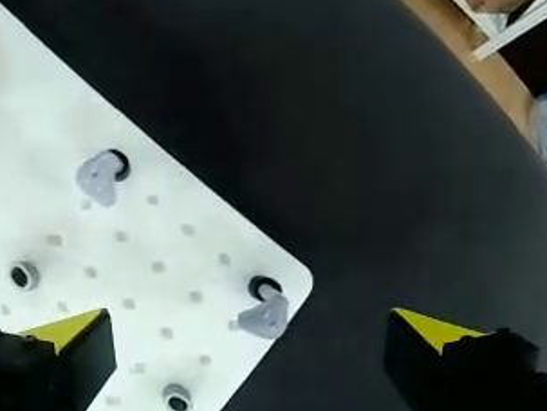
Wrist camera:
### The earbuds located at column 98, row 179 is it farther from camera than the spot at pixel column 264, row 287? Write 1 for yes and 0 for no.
0

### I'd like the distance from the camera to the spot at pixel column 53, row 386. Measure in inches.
About 2.7in

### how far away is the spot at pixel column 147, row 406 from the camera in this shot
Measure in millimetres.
About 138mm

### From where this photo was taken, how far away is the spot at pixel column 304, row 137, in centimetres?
About 18.1cm

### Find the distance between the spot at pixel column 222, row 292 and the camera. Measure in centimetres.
About 15.5cm

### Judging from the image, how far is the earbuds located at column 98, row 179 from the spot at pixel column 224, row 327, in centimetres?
About 7.9cm

